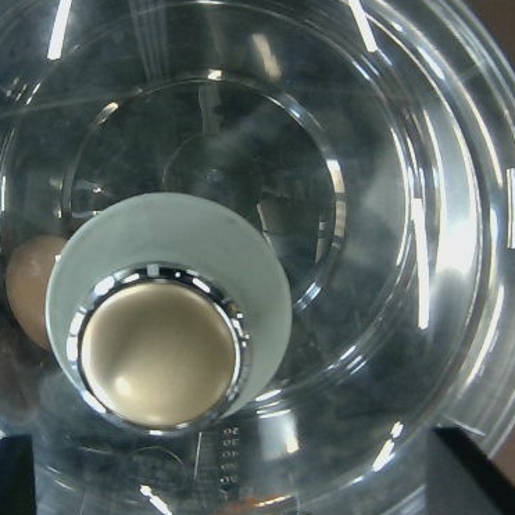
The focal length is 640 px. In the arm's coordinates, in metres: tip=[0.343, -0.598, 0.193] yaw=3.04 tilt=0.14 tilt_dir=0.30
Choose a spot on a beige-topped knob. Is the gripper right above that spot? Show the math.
Beige-topped knob: pixel (160, 360)
Going straight down, the gripper lands at: (247, 264)
Error right in the image ≈ -0.015 m
Error up in the image ≈ 0.025 m, after correcting for the viewing angle (in raw pixels, the point is below the landing spot)
Image right, in the arm's axes = (cos(yaw), sin(yaw)) = (cos(3.04), sin(3.04)) = (-0.995, 0.101)
Image up, in the arm's axes = (-sin(yaw), cos(yaw)) = (-0.101, -0.995)
Move = error right × image right + error up × image up = -0.015 × (-0.995, 0.101) + 0.025 × (-0.101, -0.995) = (0.012, -0.026) m
Target = tip + move = (0.343, -0.598) + (0.012, -0.026) = (0.355, -0.624) m
Distance to move = √(0.012² + (-0.026)²) = 0.029 m
Lined up (within 0.02 m)? 0.029 ≥ 0.02, so no
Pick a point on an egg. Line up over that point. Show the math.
Egg: pixel (32, 260)
Going straight down, the gripper lands at: (247, 264)
Error right in the image ≈ -0.091 m
Error up in the image ≈ 0.018 m
Image right, in the arm's axes = (cos(yaw), sin(yaw)) = (cos(3.04), sin(3.04)) = (-0.995, 0.101)
Image up, in the arm's axes = (-sin(yaw), cos(yaw)) = (-0.101, -0.995)
Move = error right × image right + error up × image up = -0.091 × (-0.995, 0.101) + 0.018 × (-0.101, -0.995) = (0.089, -0.027) m
Target = tip + move = (0.343, -0.598) + (0.089, -0.027) = (0.432, -0.625) m
Distance to move = √(0.089² + (-0.027)²) = 0.093 m
Lined up already (within 0.02 m)? 0.093 ≥ 0.02, so no
